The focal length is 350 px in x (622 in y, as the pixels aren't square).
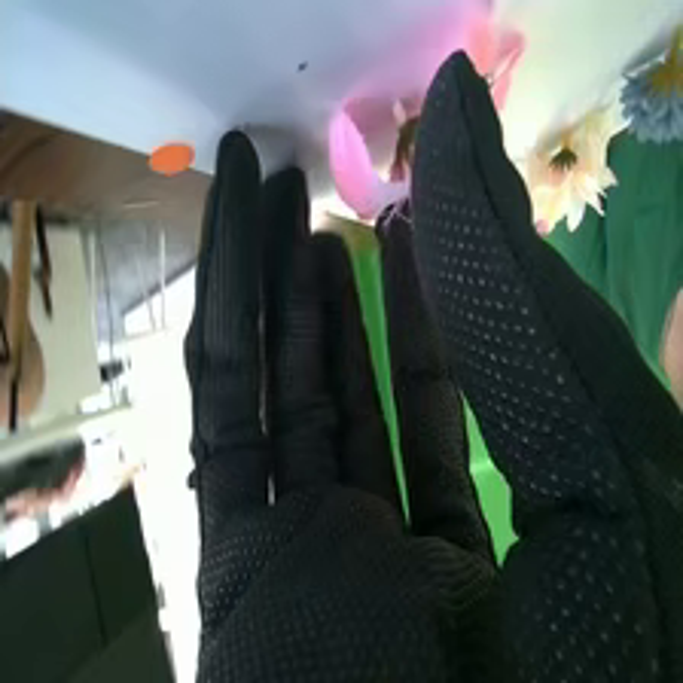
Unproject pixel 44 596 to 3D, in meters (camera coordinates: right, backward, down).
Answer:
(-0.509, -0.580, 0.245)

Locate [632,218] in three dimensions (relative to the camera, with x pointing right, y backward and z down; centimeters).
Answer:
(57.4, -68.0, -13.6)

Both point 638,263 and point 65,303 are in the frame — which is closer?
point 638,263

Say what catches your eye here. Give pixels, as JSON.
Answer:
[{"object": "pink flower", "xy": [355, 166]}]

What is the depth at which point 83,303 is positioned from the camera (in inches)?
65.47

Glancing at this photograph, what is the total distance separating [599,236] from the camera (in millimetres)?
723

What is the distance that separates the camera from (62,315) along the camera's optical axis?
1579 millimetres

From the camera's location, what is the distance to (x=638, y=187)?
0.67 meters

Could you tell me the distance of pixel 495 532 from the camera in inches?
48.72

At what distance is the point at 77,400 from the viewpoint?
1.59m

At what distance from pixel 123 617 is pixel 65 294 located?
1361 millimetres

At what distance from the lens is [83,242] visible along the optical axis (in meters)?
1.77

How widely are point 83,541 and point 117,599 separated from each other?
0.287 ft

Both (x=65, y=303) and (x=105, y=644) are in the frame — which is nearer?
(x=105, y=644)

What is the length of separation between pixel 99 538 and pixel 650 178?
114.2 cm

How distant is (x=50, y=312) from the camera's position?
1.53 meters

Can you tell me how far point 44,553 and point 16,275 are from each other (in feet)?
1.02
